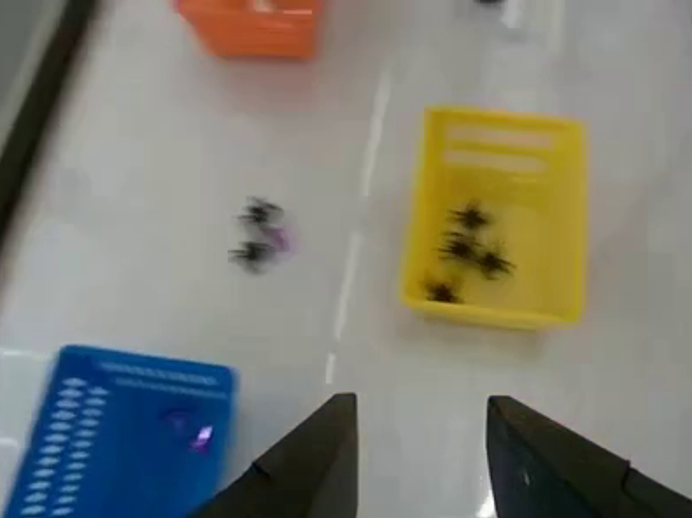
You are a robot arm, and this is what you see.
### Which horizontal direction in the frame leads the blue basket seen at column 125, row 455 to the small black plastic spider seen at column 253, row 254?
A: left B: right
B: right

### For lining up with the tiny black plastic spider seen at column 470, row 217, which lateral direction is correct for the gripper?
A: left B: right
B: right

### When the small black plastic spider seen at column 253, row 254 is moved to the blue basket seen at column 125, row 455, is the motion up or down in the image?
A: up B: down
B: down

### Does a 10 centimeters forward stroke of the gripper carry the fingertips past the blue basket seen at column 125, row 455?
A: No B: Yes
A: No

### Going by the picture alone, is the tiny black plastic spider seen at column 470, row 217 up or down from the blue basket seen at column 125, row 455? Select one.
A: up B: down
A: up

